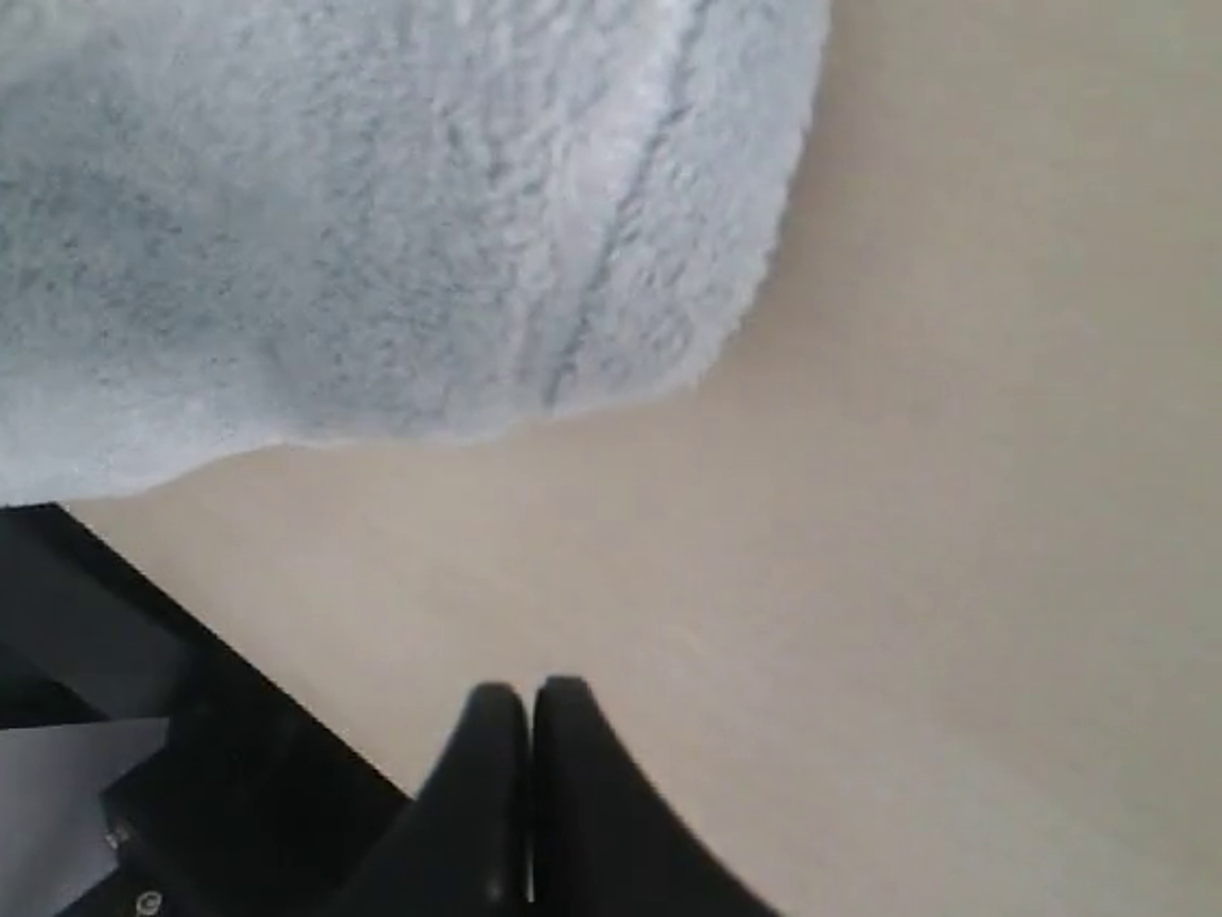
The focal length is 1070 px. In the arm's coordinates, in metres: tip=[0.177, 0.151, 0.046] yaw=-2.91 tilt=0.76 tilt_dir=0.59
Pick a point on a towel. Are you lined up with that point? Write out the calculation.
Towel: at (332, 217)
Where the gripper would land if lowered vertically: (773, 543)
Offset right in the image: about -0.048 m
Offset up in the image: about 0.045 m
Image right, in the arm's axes = (cos(yaw), sin(yaw)) = (cos(-2.91), sin(-2.91)) = (-0.973, -0.230)
Image up, in the arm's axes = (-sin(yaw), cos(yaw)) = (0.230, -0.973)
Move = offset right * image right + offset up * image up = -0.048 * (-0.973, -0.230) + 0.045 * (0.230, -0.973) = (0.057, -0.033) m
Target = tip + move = (0.177, 0.151) + (0.057, -0.033) = (0.234, 0.118) m
Distance to move = sqrt(0.057^2 + (-0.033)^2) = 0.066 m
Lined up (within 0.02 m)? 0.066 >= 0.02, so no
